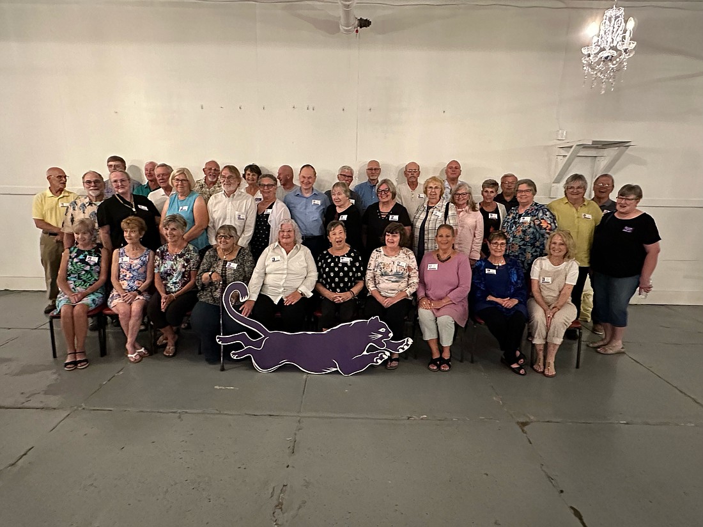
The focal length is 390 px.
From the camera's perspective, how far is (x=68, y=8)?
4.67 m

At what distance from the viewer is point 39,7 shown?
15.3 feet

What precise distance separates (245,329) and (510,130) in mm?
4014

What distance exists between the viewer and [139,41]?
4738 millimetres

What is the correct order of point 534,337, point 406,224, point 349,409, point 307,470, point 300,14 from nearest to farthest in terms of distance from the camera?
point 307,470
point 349,409
point 534,337
point 406,224
point 300,14

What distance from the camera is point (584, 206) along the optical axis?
3533 mm

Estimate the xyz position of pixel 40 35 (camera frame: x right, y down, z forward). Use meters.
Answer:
(-3.75, -2.75, 4.73)

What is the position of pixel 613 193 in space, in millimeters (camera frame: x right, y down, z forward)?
(3398, -906, 5082)

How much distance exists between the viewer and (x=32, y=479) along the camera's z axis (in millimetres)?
1891

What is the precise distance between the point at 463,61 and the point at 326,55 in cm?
166

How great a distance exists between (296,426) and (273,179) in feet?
7.47

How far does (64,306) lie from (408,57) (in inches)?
174

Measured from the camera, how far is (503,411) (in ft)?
8.36

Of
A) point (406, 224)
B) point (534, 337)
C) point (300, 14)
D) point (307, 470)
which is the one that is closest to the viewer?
point (307, 470)

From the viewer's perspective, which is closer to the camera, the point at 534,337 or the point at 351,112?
the point at 534,337

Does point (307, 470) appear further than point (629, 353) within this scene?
No

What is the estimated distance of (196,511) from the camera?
67.7 inches

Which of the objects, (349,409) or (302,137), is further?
(302,137)

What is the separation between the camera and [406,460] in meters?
2.06

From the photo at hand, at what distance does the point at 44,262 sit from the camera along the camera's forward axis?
4172mm

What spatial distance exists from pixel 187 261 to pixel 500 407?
103 inches

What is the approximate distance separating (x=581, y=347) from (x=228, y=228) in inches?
133

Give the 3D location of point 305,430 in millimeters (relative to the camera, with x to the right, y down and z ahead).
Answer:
(-272, 977, 2303)
